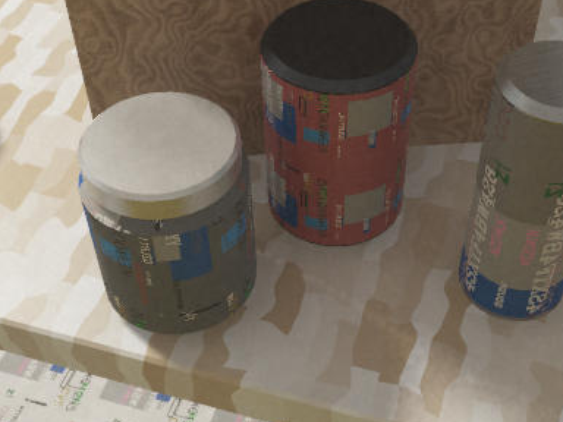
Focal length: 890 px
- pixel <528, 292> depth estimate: 0.412 m
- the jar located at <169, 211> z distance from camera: 0.371 m
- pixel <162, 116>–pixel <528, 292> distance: 0.187 m
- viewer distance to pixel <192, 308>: 0.414 m
